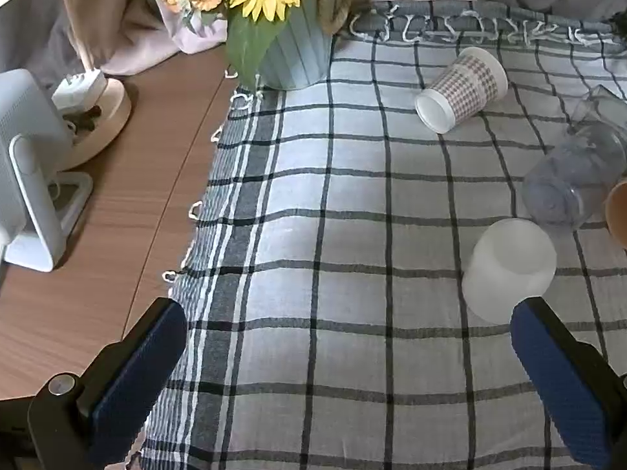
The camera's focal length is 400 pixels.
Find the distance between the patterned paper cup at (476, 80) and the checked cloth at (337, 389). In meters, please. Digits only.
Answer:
0.335
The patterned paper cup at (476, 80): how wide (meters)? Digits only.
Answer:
0.058
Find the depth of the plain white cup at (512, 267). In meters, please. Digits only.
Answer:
0.256
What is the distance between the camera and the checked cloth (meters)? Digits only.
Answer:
0.270
